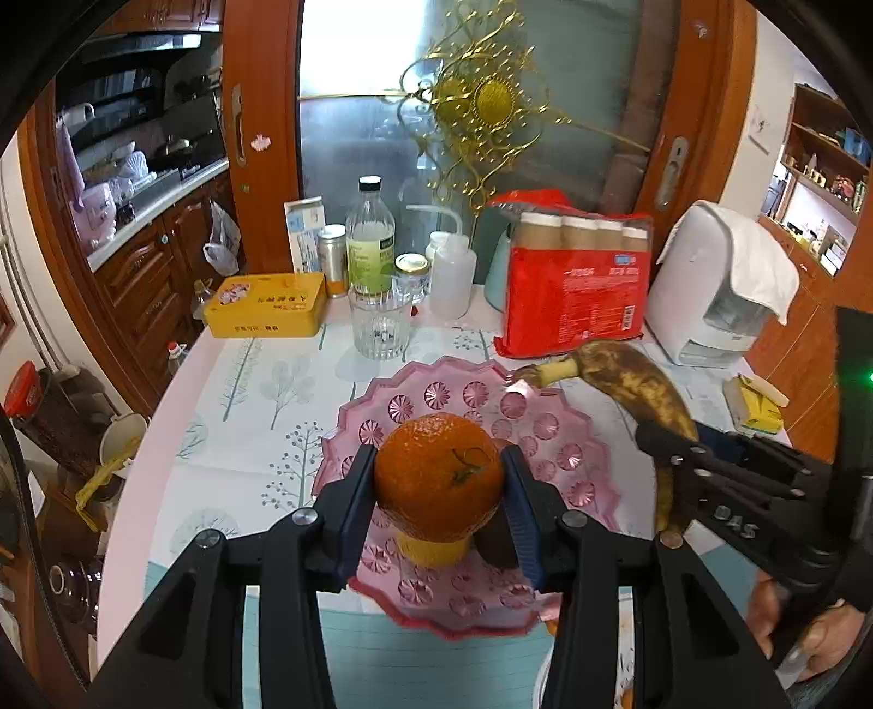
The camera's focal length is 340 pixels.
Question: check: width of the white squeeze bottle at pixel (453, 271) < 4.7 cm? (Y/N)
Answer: N

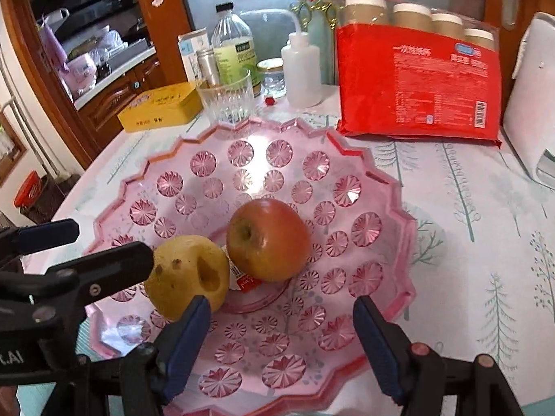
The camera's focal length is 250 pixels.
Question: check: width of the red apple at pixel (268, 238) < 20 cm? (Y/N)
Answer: Y

